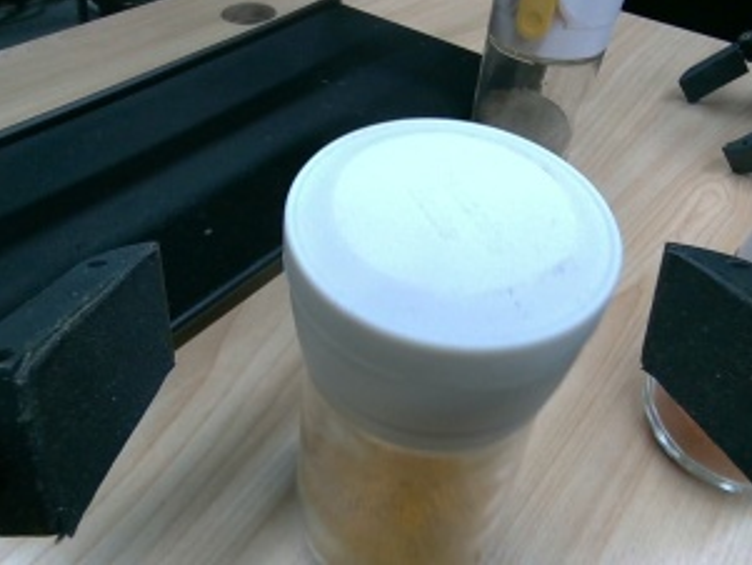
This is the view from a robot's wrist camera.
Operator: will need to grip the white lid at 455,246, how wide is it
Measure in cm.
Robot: 5.1
